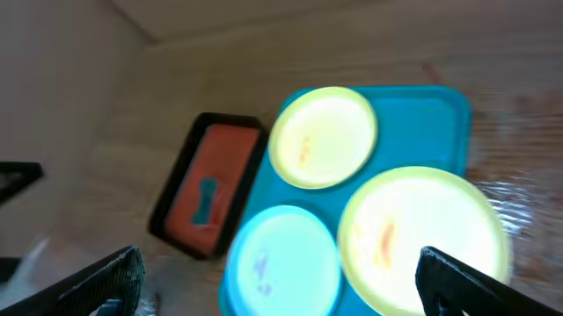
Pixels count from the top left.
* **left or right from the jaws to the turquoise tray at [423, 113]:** right
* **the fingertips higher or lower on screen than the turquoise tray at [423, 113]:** lower
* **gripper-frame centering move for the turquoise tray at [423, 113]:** 20.7 centimetres right / 4.2 centimetres down
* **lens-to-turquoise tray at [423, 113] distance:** 41.1 centimetres
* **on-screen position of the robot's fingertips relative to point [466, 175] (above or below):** below
